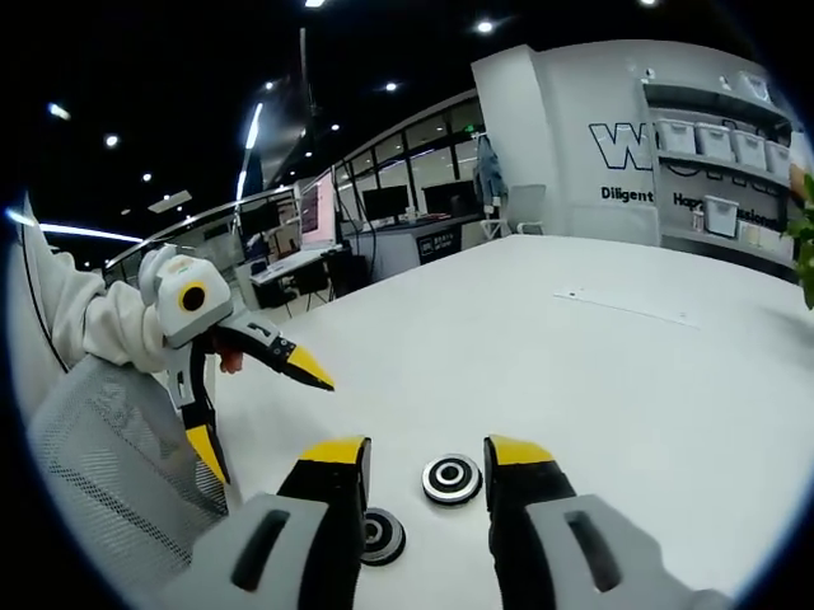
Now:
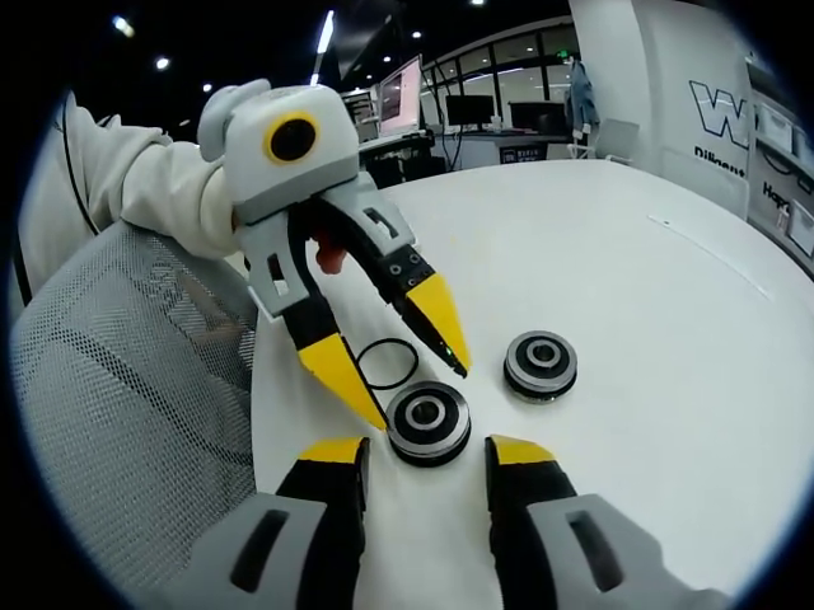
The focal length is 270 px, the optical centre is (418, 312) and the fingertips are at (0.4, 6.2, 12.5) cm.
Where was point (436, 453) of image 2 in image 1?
[382, 556]
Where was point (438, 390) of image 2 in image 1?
[375, 514]
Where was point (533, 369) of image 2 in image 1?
[444, 485]
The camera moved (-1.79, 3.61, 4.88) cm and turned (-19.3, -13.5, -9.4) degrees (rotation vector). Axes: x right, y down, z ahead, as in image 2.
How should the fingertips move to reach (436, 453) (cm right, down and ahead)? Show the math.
Same point in image 1: (382, 556)
Lens distortion: too large to triangulate
Depth ≈ 10.9 cm
Right of the camera ≈ 0.8 cm
Down from the camera ≈ 6.3 cm
From the fingertips = (right, down, depth) - fingertips = (0.8, 6.3, 10.9) - (0.4, 6.2, 12.5) = (0.4, 0.1, -1.6) cm
Would closing now pinch that exact spot? yes
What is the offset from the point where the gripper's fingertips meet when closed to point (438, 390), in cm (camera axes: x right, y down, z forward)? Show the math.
Same point in image 1: (375, 514)
Lens distortion: too large to triangulate
Depth ≈ 13.2 cm
Right of the camera = (x - centre x) × depth / focal length = (438 - 418) × 13.2 / 270 = 1.0 cm
Down from the camera = (y - centre y) × depth / focal length = (390 - 312) × 13.2 / 270 = 3.8 cm
From the fingertips = (right, down, depth) - fingertips = (1.0, 3.8, 13.2) - (0.4, 6.2, 12.5) = (0.6, -2.4, 0.7) cm
Would closing now pinch that exact spot? no
